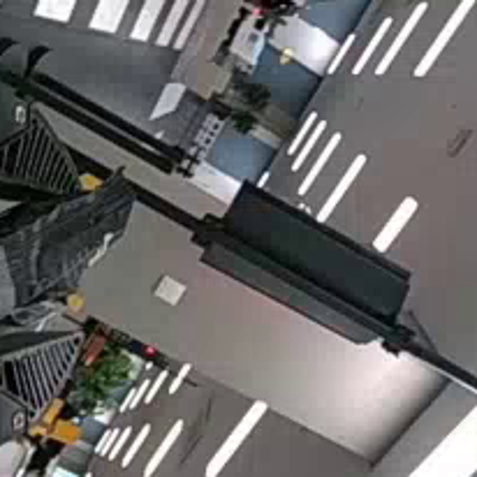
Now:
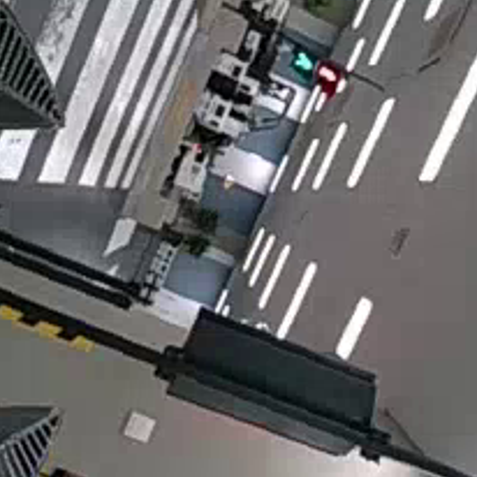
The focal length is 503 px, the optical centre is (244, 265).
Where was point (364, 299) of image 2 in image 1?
[410, 199]
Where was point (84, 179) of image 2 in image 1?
[136, 32]
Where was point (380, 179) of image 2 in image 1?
[453, 71]
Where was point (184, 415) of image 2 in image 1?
[214, 284]
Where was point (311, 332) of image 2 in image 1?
[348, 225]
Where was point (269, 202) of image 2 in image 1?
[325, 85]
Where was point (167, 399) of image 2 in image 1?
[200, 266]
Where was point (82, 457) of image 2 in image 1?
[113, 311]
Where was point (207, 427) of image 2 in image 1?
[234, 299]
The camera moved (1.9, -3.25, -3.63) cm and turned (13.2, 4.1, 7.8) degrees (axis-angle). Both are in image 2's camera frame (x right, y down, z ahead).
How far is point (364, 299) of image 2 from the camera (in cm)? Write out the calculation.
Same point in image 1: (410, 199)
Lens distortion: small
Corrected for the turn = (410, 199) rotated by (-13.2, -4.1, -7.8) degrees = (367, 296)
Parallax in x = 367 - 364 = 3 px, too small to triangulate
Estimated depth ≈ 454.1 cm
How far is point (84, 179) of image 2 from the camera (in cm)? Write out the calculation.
Same point in image 1: (136, 32)
Lens distortion: small
Corrected for the turn = (136, 32) rotated by (-13.2, -4.1, -7.8) degrees = (85, 176)
Parallax in y = 176 - 179 = -3 px, too small to triangulate
Estimated depth ≈ 405.7 cm
